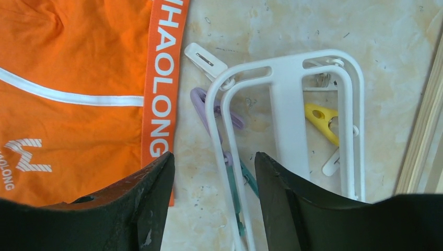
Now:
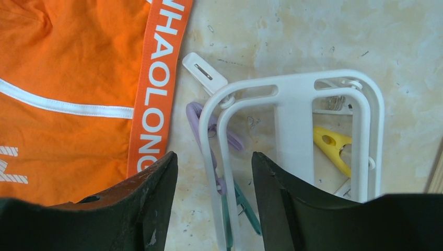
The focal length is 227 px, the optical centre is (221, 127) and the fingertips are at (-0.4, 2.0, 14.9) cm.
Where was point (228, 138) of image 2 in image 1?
[231, 118]
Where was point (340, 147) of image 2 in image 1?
[329, 120]
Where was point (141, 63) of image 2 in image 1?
[147, 55]
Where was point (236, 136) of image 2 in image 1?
[237, 115]
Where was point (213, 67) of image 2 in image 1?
[213, 55]
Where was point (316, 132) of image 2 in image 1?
[307, 107]
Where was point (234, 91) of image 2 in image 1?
[233, 74]
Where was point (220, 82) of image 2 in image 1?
[221, 67]
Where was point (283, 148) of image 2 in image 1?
[279, 125]
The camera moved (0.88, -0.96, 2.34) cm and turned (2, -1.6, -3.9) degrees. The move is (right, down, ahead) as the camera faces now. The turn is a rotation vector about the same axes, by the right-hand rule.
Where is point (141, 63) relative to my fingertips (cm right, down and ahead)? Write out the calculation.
In image 1: (147, 55)
Lens distortion: small
Corrected for the turn = (147, 55) rotated by (-2, 1.6, 3.9) degrees = (159, 60)
Shift in x = 159 - 141 = 18 px
Pixels from centre = 159 - 221 = -62 px
Depth = (focal length * move right - pixels from centre * move ahead) / shift = (227 * 0.88 - (-62) * 2.34) / 18 = (199.76 - (-145.08)) / 18 = 344.84 / 18 = 19.2 cm
Right of the camera ≈ -6.9 cm
Down from the camera ≈ -5.5 cm
Offset = (right, down, depth) - fingertips = (-6.9, -5.5, 19.2) - (-0.4, 2.0, 14.9) = (-6.5, -7.5, 4.3) cm
Between the fingers? no
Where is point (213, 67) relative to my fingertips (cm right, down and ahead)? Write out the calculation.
In image 1: (213, 55)
Lens distortion: small
Corrected for the turn = (213, 55) rotated by (-2, 1.6, 3.9) degrees = (224, 63)
Shift in x = 224 - 213 = 11 px
Pixels from centre = 224 - 221 = 3 px
Depth = (focal length * move right - pixels from centre * move ahead) / shift = (227 * 0.88 - 3 * 2.34) / 11 = (199.76 - 7.02) / 11 = 192.74 / 11 = 17.5 cm
Right of the camera = (x - centre x) * depth / focal length = (213 - 221) * 17.5 / 227 = -0.6 cm
Down from the camera = (y - centre y) * depth / focal length = (67 - 127) * 17.5 / 227 = -4.6 cm
Offset = (right, down, depth) - fingertips = (-0.6, -4.6, 17.5) - (-0.4, 2.0, 14.9) = (-0.2, -6.6, 2.6) cm
Between the fingers? no
